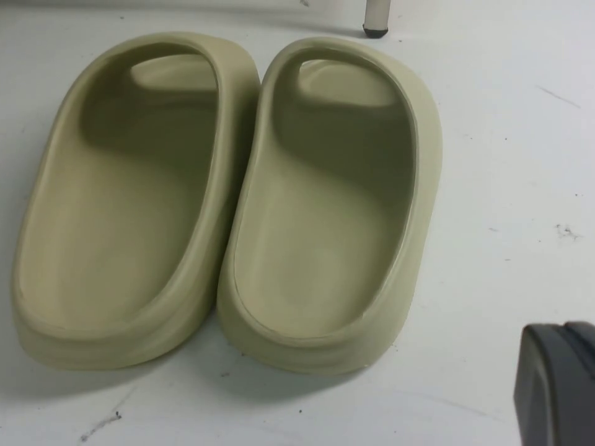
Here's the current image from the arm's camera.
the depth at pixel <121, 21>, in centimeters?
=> Depth: 50.9 centimeters.
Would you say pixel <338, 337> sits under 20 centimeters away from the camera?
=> No.
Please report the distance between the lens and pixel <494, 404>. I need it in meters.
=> Its depth is about 0.245 meters.
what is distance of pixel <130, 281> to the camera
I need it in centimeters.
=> About 27.4 centimeters from the camera.
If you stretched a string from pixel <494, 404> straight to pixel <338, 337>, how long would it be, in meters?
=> Roughly 0.077 meters.
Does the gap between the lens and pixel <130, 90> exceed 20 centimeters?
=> Yes.
